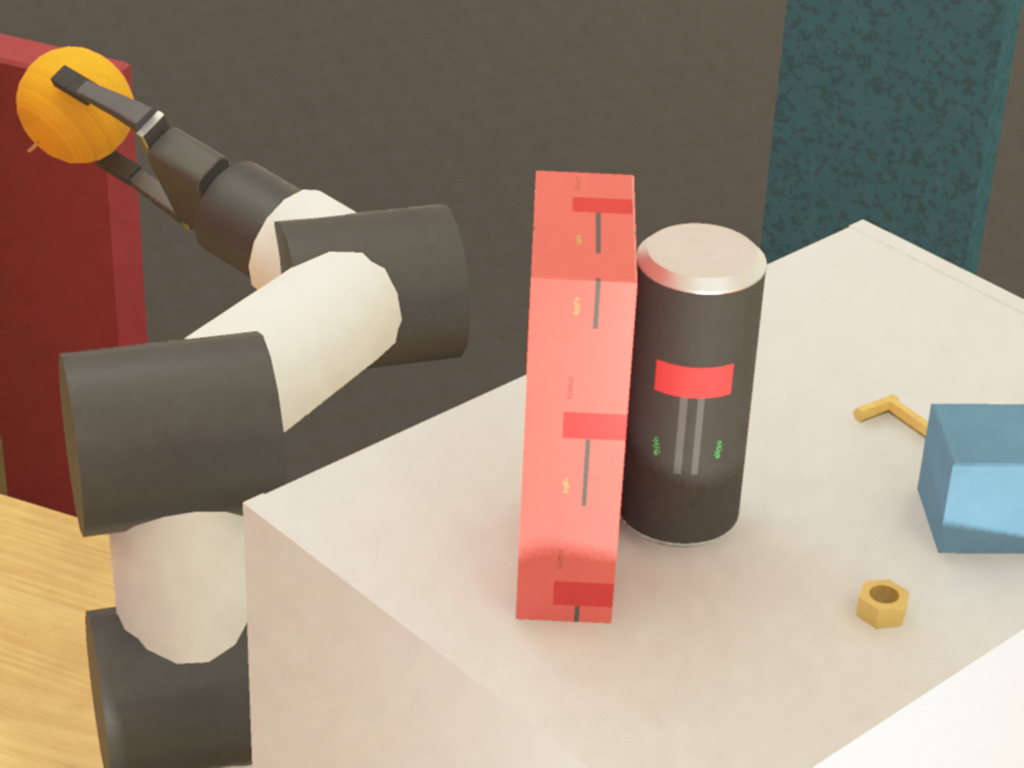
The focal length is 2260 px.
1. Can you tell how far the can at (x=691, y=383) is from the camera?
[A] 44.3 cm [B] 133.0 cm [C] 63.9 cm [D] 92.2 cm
[D] 92.2 cm
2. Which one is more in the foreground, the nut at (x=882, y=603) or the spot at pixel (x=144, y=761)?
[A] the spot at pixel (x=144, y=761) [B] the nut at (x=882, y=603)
[B] the nut at (x=882, y=603)
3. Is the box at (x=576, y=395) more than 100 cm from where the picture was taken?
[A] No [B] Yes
[A] No
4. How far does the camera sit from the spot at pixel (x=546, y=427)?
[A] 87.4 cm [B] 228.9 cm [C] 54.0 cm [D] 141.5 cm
[A] 87.4 cm
